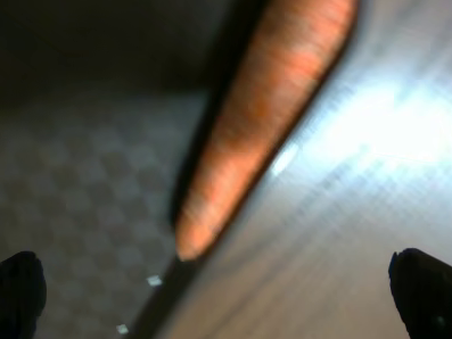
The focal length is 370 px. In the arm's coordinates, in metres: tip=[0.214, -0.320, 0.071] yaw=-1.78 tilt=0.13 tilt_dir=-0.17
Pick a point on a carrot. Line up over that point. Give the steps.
Carrot: pixel (301, 31)
Going straight down, the gripper lands at: (213, 176)
Offset right in the picture ≈ 0.030 m
Offset up in the picture ≈ 0.057 m
Picture right, in the arm's axes = (cos(yaw), sin(yaw)) = (cos(-1.78), sin(-1.78)) = (-0.208, -0.978)
Picture up, in the arm's axes = (-sin(yaw), cos(yaw)) = (0.978, -0.208)
Move = offset right × picture right + offset up × picture up = 0.030 × (-0.208, -0.978) + 0.057 × (0.978, -0.208) = (0.050, -0.041) m
New position = tip + move = (0.214, -0.320) + (0.050, -0.041) = (0.264, -0.361) m
Length of the move = √(0.050² + (-0.041)²) = 0.065 m
Already lined up (within 0.02 m)? 0.065 ≥ 0.02, so no
